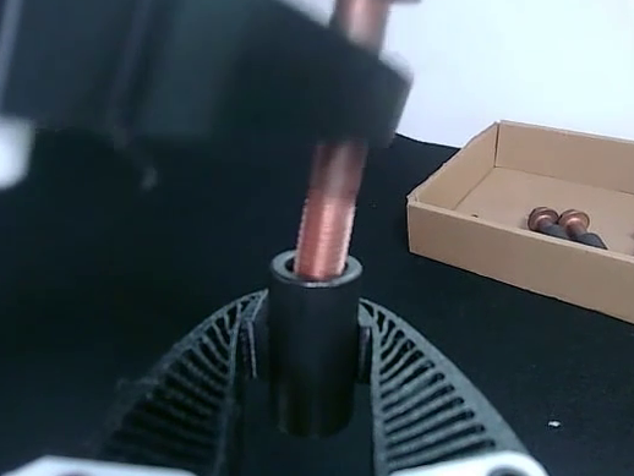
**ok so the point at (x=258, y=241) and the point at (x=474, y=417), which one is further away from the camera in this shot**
The point at (x=258, y=241)

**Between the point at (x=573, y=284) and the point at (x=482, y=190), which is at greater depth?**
The point at (x=482, y=190)

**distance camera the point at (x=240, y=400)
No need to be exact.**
0.10 m

